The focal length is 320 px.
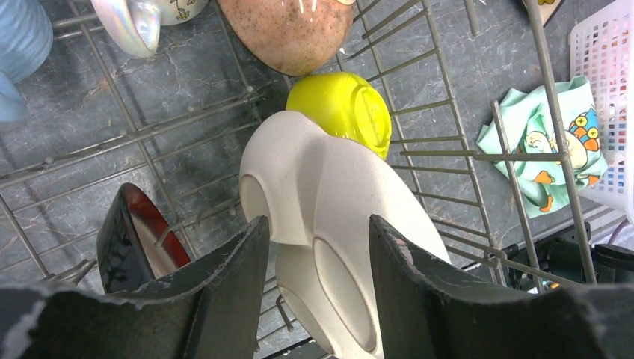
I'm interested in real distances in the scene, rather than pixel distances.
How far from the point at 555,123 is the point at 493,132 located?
0.308 meters

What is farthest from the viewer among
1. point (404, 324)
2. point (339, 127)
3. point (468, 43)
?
point (468, 43)

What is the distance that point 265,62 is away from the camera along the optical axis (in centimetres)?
25.7

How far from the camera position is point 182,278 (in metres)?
0.077

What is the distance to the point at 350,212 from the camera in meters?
0.166

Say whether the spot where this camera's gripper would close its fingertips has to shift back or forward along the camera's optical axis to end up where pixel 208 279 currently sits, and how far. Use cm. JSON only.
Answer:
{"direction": "back", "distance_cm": 7.2}

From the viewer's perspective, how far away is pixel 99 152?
0.867 ft

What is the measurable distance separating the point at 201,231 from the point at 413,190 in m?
0.272

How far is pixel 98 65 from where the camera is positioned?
0.963ft

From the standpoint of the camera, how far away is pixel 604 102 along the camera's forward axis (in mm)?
473

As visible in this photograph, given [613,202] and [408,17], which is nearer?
[408,17]

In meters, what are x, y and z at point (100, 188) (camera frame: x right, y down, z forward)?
(-0.210, 0.008, 0.303)

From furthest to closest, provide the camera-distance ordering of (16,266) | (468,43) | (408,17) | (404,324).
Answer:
(468,43), (408,17), (16,266), (404,324)

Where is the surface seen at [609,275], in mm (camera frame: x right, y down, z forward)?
(397, 132, 442)

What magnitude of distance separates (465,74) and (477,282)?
1.475ft

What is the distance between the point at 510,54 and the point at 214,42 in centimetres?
42.3

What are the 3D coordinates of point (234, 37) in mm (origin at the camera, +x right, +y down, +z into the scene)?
(-91, -148, 335)

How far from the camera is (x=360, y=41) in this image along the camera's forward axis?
0.389 m

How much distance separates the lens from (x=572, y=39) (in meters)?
0.513

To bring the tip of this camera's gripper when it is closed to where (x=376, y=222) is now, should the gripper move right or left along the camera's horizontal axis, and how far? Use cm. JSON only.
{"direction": "right", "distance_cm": 2.3}

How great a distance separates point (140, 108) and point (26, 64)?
0.297ft

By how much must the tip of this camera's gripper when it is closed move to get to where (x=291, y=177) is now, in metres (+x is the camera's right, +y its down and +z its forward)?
(-0.017, -0.020, 0.050)

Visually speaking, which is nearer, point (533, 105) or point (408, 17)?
point (408, 17)

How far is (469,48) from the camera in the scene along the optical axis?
0.451m

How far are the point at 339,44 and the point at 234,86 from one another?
12.8 centimetres

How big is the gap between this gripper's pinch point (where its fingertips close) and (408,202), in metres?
0.051
